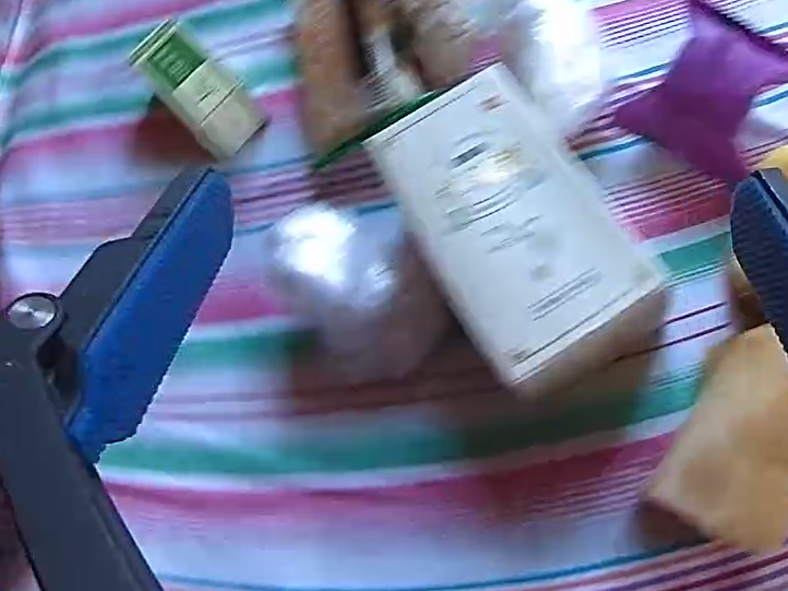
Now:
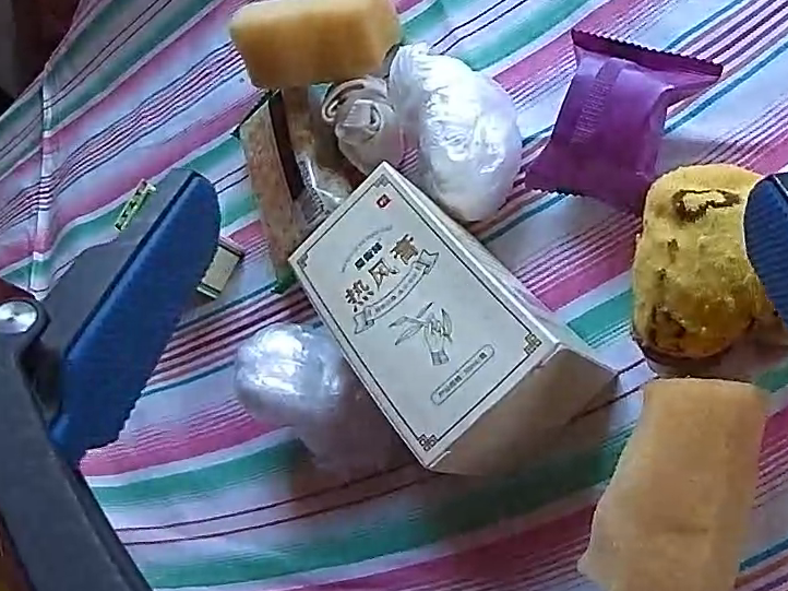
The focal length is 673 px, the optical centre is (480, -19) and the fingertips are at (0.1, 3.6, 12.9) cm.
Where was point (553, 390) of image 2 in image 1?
[631, 325]
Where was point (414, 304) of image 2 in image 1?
[515, 215]
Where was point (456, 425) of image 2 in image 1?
[552, 343]
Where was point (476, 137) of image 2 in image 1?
[580, 65]
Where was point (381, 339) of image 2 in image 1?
[473, 244]
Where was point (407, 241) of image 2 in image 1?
[513, 150]
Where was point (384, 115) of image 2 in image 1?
[475, 19]
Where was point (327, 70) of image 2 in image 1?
out of view
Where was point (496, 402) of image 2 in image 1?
[597, 326]
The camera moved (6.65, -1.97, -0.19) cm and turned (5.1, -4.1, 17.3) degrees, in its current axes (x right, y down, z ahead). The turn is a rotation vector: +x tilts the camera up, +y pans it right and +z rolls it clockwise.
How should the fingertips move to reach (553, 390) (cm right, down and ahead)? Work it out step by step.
In image 1: (631, 325)
Lens distortion: too large to triangulate
Depth ≈ 16.5 cm
Right of the camera ≈ 2.1 cm
Down from the camera ≈ 11.6 cm
Offset = (right, down, depth) - fingertips = (2.1, 11.6, 16.5) - (0.1, 3.6, 12.9) = (2.0, 8.0, 3.6) cm
Is that point where the fingertips would close? no
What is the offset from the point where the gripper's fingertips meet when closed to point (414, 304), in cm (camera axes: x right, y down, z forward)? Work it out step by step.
In image 1: (515, 215)
Lens distortion: significant, but it mostly cancels in the depth
With the camera's turn undone = (515, 215) rotated by (-5.1, 4.1, -17.3) degrees = (646, 257)
Parallax in x = 646 - 414 = 232 px
Pixels from centre = 646 - 480 = 166 px
Depth = (focal length · move right - pixels from centre · move ahead) / parallax = (673 · 6.65 - 166 · (-0.19)) / 232 = (4475.45 - (-31.54)) / 232 = 4506.99 / 232 = 19.4 cm
Right of the camera ≈ -2.1 cm
Down from the camera ≈ 10.2 cm
Offset = (right, down, depth) - fingertips = (-2.1, 10.2, 19.4) - (0.1, 3.6, 12.9) = (-2.2, 6.6, 6.5) cm
Is that point where the fingertips would close? no
